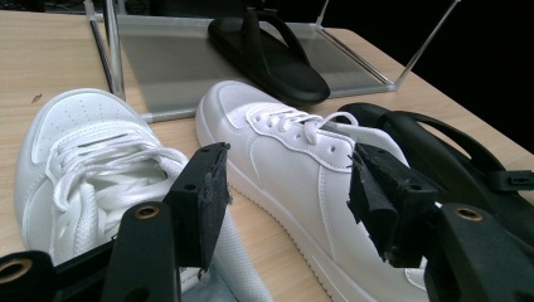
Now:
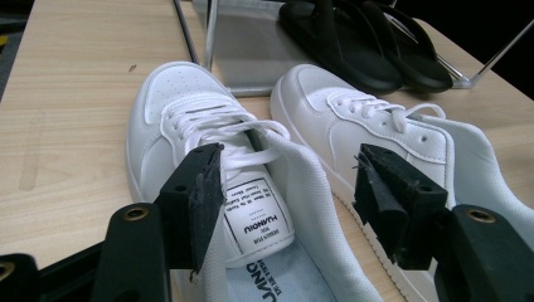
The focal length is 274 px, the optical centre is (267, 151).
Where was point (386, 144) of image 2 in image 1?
[301, 156]
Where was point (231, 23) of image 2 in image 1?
[156, 43]
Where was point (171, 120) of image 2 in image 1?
[59, 156]
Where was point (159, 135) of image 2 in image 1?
[44, 175]
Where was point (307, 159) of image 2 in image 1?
hidden
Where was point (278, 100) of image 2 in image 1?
[202, 120]
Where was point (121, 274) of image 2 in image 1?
on the gripper
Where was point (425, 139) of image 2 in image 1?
[333, 149]
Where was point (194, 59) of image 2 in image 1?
[111, 84]
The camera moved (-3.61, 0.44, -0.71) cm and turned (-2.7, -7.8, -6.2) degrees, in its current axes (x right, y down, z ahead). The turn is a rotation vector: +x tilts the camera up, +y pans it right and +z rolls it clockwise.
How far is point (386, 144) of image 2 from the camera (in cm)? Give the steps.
Same point in image 1: (301, 156)
Lens distortion: small
Without the rotation = (301, 156) rotated by (2.7, 7.8, 6.2) degrees = (340, 149)
Shift in x = 340 - 386 = -46 px
Pixels from centre = 340 - 267 = 73 px
Depth = (focal length * move right - pixels from centre * move ahead) / shift = (274 * (-3.61) - 73 * (-0.71)) / (-46) = (-989.14 - (-51.83)) / (-46) = -937.31 / (-46) = 20.4 cm
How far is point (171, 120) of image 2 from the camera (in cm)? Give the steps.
Same point in image 1: (59, 156)
Lens distortion: small
Without the rotation = (59, 156) rotated by (2.7, 7.8, 6.2) degrees = (113, 125)
Shift in x = 113 - 171 = -58 px
Pixels from centre = 113 - 267 = -154 px
Depth = (focal length * move right - pixels from centre * move ahead) / shift = (274 * (-3.61) - (-154) * (-0.71)) / (-58) = (-989.14 - 109.34) / (-58) = -1098.48 / (-58) = 18.9 cm
